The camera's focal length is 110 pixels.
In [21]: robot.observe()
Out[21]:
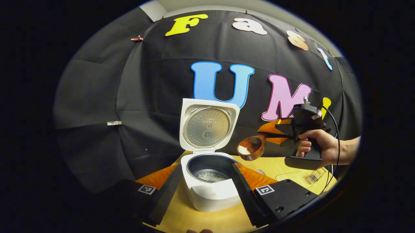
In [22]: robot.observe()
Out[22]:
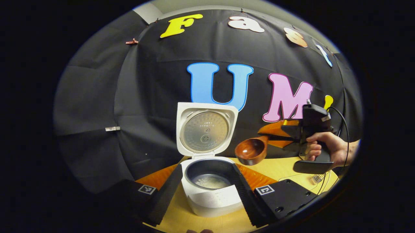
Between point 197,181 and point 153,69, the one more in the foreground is point 197,181.
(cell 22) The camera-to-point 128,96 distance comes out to 497 mm.
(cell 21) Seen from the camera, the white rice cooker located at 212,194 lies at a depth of 174 mm.
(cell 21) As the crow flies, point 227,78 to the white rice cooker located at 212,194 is 543 mm.
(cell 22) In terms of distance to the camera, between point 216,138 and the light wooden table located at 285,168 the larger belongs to the light wooden table located at 285,168.
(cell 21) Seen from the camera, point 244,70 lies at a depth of 462 mm.
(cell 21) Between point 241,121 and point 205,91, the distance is 280 mm.
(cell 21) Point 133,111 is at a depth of 539 mm.
